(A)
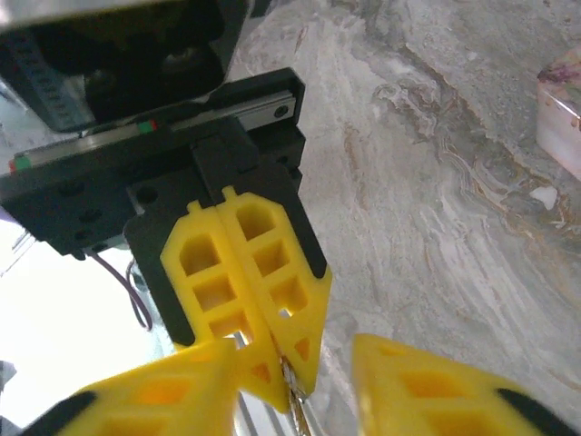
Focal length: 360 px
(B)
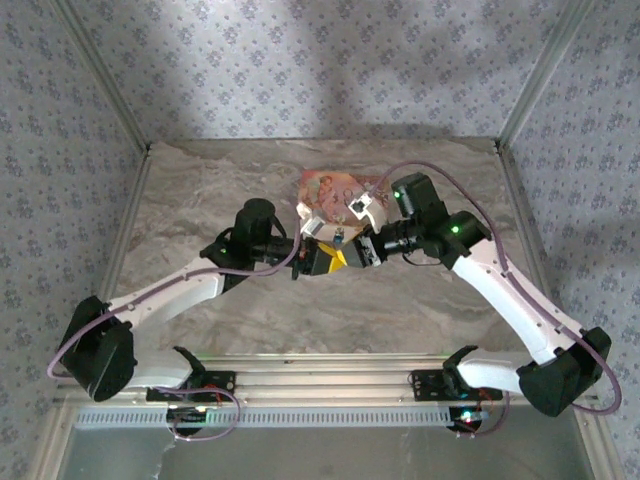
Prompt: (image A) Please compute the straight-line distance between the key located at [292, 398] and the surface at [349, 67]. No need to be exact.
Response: 456 millimeters

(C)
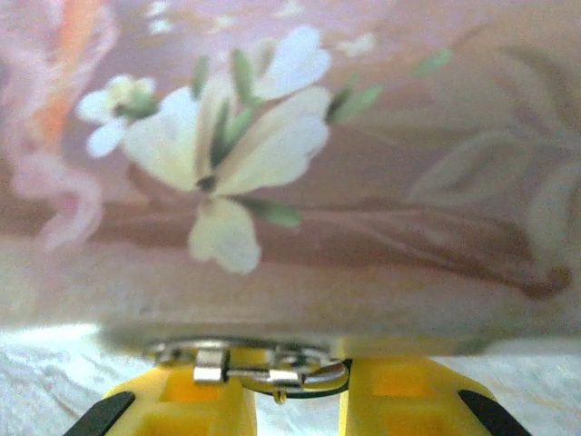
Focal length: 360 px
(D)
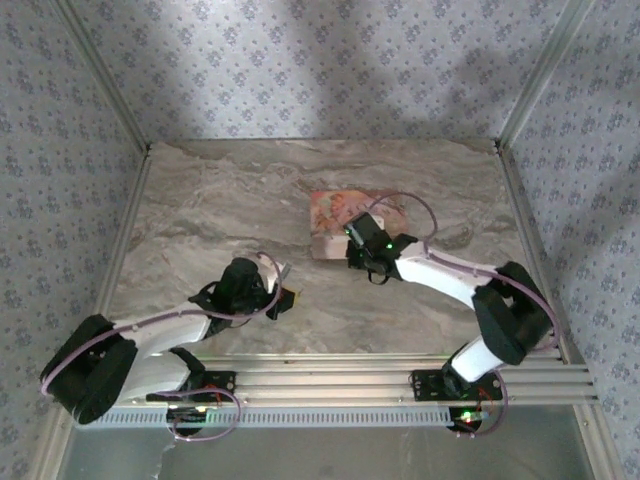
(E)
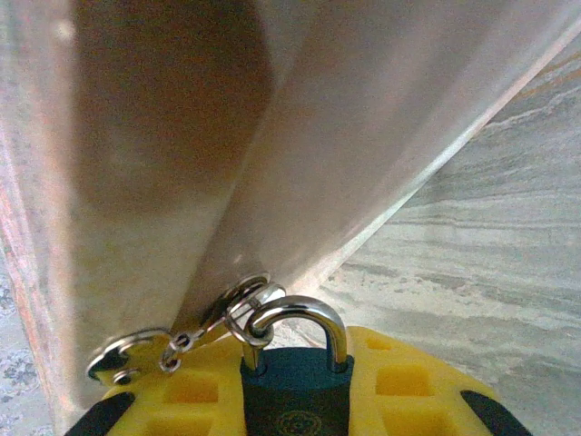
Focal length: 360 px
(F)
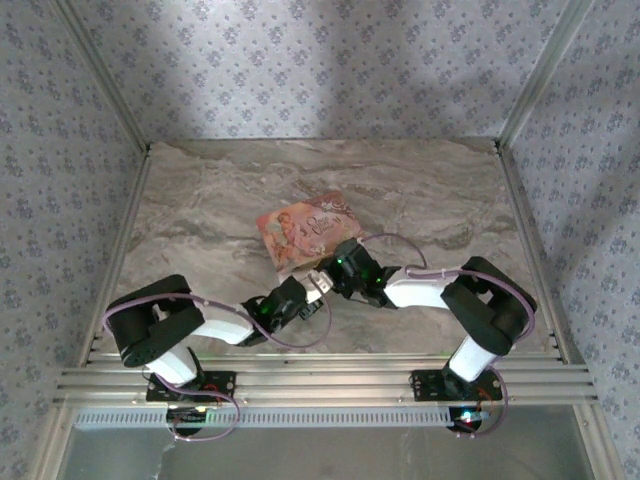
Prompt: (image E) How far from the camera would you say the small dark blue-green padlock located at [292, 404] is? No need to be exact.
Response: 72 millimeters

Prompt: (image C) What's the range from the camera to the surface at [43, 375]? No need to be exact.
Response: 186 millimeters

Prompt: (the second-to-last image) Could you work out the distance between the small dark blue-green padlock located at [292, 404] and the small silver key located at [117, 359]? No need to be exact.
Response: 38 millimeters

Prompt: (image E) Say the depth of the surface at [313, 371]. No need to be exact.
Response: 77 millimeters

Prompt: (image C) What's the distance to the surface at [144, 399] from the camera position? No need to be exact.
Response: 64 millimeters

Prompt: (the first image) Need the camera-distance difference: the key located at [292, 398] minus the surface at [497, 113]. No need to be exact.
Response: -250 millimeters

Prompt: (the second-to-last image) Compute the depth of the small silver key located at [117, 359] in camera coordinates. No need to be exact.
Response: 73 millimeters

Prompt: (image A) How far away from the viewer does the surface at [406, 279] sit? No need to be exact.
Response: 342 millimeters

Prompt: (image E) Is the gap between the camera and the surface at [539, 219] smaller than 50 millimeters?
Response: no

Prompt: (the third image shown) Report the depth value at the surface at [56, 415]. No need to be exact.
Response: 182 millimeters

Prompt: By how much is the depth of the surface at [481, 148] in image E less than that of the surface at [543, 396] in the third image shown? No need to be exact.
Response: 55 millimeters

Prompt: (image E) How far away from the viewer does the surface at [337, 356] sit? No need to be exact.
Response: 77 millimeters

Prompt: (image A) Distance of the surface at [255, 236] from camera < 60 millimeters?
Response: no

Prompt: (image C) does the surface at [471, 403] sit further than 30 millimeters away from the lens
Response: yes

